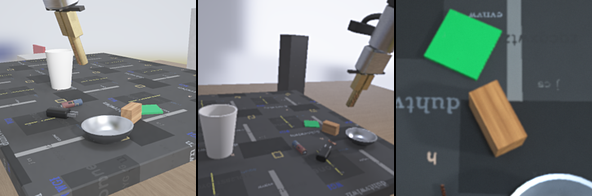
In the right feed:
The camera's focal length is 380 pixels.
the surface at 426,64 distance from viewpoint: 30.6 cm.
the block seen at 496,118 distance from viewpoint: 26.4 cm.
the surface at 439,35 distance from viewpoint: 31.1 cm.
